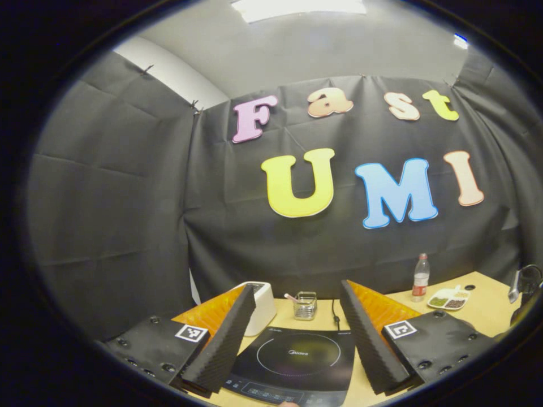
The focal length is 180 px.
- depth of the spot at column 415, row 139: 0.65 metres
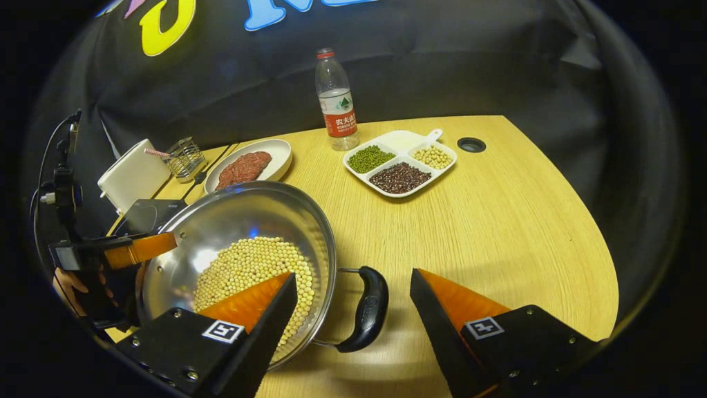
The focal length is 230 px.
- depth of the spot at column 353, row 242: 0.27 metres
